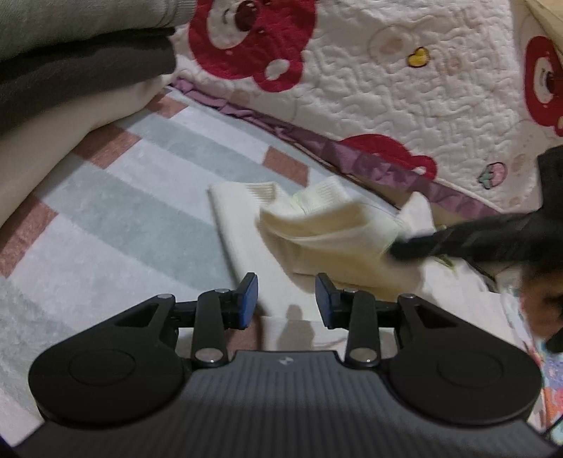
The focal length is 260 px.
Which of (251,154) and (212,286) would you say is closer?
(212,286)

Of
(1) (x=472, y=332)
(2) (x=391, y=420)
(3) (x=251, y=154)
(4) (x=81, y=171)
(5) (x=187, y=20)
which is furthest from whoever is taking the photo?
(3) (x=251, y=154)

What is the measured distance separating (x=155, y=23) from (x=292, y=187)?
25.0cm

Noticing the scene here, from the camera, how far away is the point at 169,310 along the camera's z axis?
8.2cm

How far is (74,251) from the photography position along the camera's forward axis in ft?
0.43

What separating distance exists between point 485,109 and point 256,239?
0.46 metres

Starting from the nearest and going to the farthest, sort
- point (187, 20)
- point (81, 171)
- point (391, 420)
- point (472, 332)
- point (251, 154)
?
1. point (391, 420)
2. point (472, 332)
3. point (81, 171)
4. point (187, 20)
5. point (251, 154)

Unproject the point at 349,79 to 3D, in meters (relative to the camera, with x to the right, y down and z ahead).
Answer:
(0.100, -0.216, 0.354)

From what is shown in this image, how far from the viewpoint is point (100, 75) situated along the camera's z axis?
0.15 meters

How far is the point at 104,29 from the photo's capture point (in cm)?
12.3

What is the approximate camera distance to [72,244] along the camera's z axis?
0.13 metres

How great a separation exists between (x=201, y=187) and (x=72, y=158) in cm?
13.1

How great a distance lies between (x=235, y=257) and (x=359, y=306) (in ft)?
0.38

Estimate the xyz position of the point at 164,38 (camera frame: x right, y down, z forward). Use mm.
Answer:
(-134, -204, 221)

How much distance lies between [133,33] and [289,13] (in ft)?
0.78

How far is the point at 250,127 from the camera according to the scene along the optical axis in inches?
15.18

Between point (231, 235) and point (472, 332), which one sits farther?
point (231, 235)

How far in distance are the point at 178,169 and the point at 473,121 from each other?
0.47 meters

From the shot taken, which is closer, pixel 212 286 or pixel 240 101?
pixel 212 286

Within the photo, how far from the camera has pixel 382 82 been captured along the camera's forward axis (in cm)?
35.1

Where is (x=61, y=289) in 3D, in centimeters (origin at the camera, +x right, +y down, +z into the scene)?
(-13.4, 4.1, 11.2)

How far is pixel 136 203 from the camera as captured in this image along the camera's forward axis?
187mm

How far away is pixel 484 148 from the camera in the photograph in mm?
381
